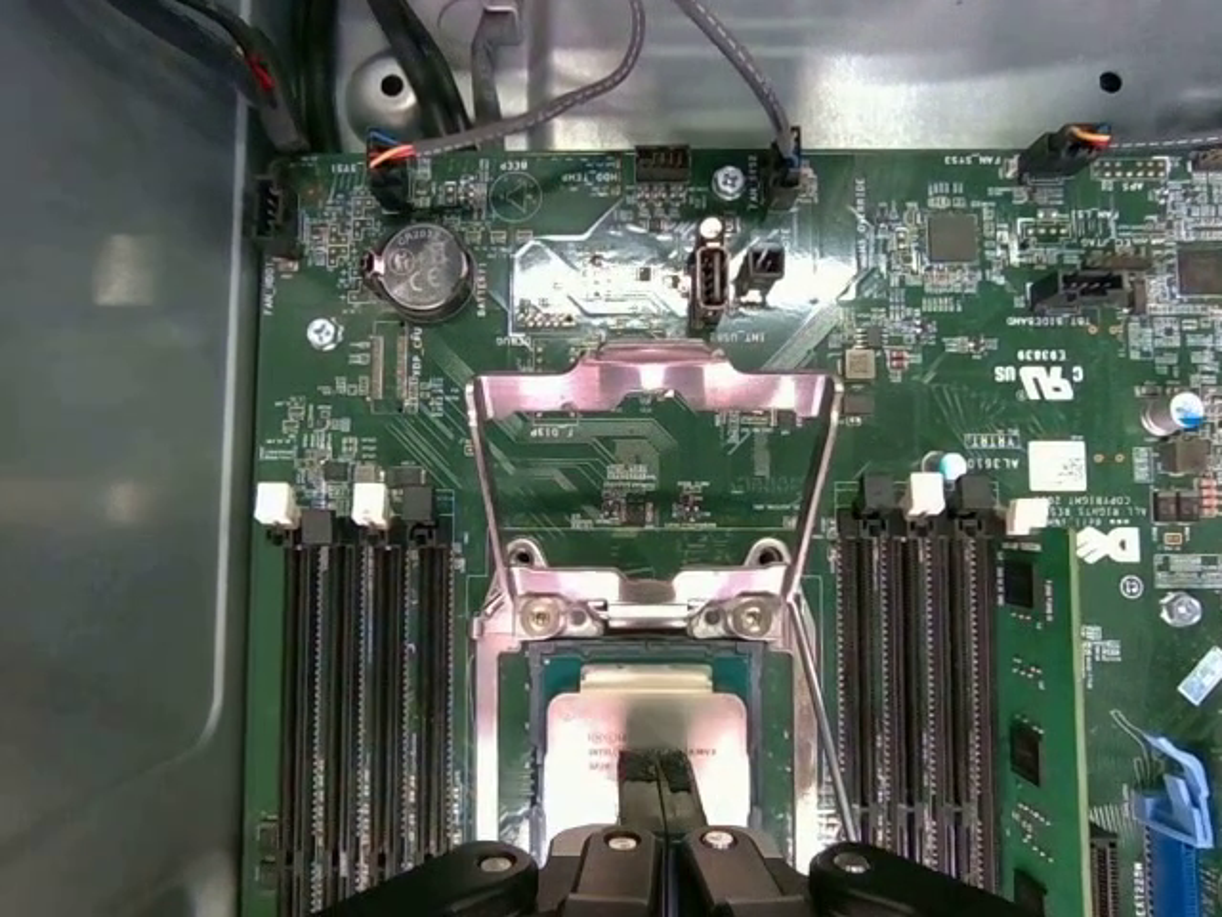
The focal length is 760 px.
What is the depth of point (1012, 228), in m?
0.175
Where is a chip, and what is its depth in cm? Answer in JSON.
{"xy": [951, 230], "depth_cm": 17.5}
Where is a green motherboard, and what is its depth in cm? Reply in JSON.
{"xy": [1007, 335], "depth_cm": 17.4}
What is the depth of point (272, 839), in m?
0.166
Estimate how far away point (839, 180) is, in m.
0.177
